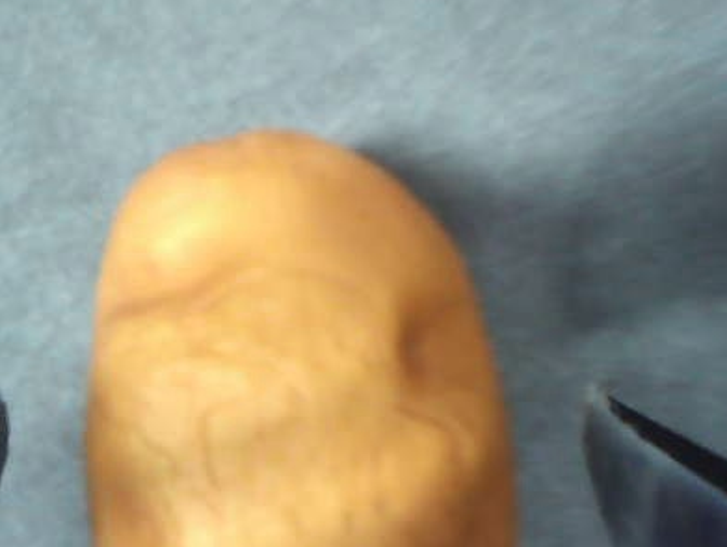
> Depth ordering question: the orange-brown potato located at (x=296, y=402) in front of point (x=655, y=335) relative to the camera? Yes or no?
yes
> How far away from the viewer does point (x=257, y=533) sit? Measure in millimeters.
The camera is 90 mm from point (x=257, y=533).
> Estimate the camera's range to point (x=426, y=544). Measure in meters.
Close to 0.095 m.
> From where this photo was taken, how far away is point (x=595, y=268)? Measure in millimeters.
Approximately 155 mm.
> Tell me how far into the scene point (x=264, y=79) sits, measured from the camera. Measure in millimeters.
151 mm, roughly.
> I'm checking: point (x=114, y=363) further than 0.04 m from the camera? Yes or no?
yes
